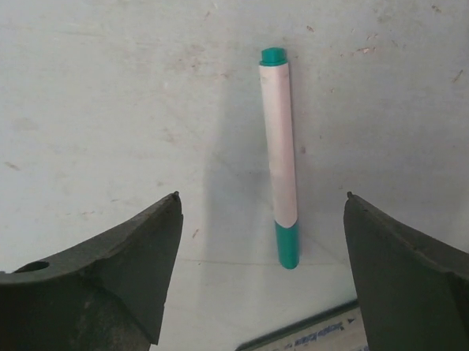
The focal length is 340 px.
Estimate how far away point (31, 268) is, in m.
0.074
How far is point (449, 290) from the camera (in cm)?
6.3
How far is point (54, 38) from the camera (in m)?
0.143
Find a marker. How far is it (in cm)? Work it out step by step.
Position in the image: (273, 67)
Edge pixels: (268, 159), (294, 157)
Apparent size = √((294 - 268)² + (159 - 157)²) = 26 px
Physical size ≈ 1.3 cm
Distance from the camera = focal length × physical size / apparent size = 340 × 1.3 / 26 = 17.0 cm
